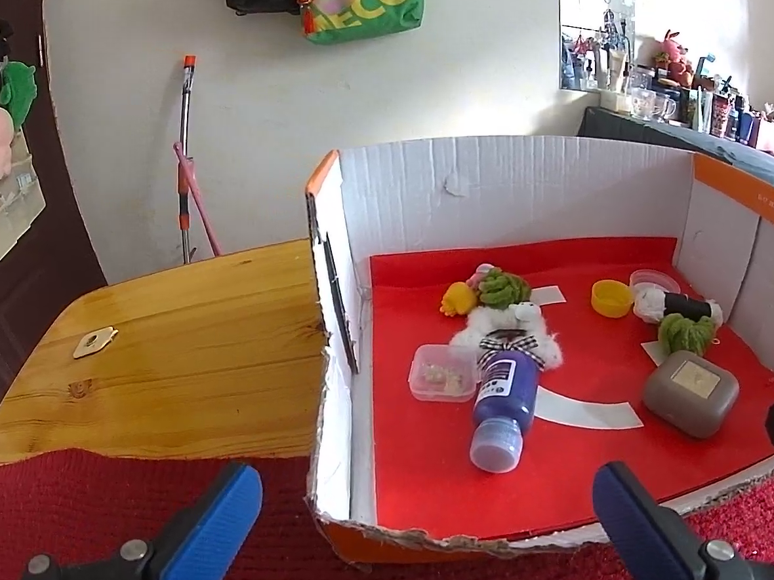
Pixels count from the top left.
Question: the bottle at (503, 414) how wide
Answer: 2.6 cm

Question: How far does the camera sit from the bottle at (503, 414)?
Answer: 16.6 cm

